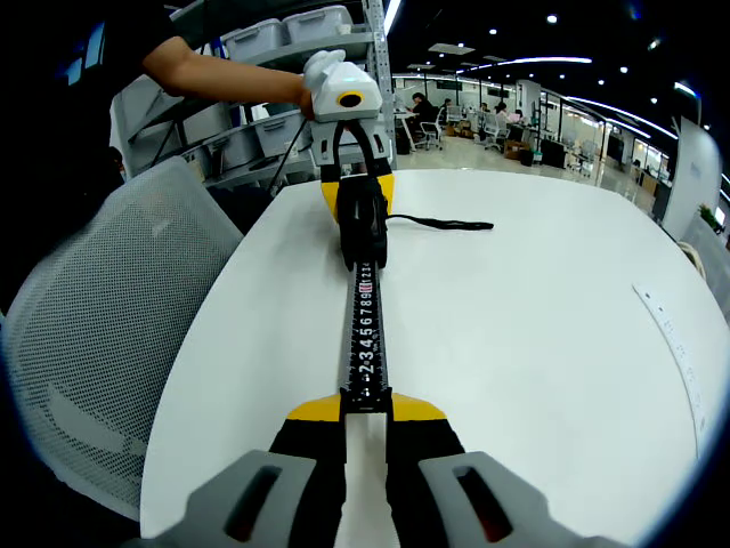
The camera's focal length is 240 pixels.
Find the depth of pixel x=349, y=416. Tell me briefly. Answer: The distance from the camera to pixel x=349, y=416 is 14 cm.
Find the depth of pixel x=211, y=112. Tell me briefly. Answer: The distance from the camera to pixel x=211, y=112 is 154 cm.
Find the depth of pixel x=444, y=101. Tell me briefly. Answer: The distance from the camera to pixel x=444, y=101 is 464 cm.
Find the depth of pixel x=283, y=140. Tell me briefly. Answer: The distance from the camera to pixel x=283, y=140 is 104 cm.
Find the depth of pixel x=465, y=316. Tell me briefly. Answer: The distance from the camera to pixel x=465, y=316 is 20 cm.
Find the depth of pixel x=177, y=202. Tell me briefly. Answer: The distance from the camera to pixel x=177, y=202 is 26 cm.
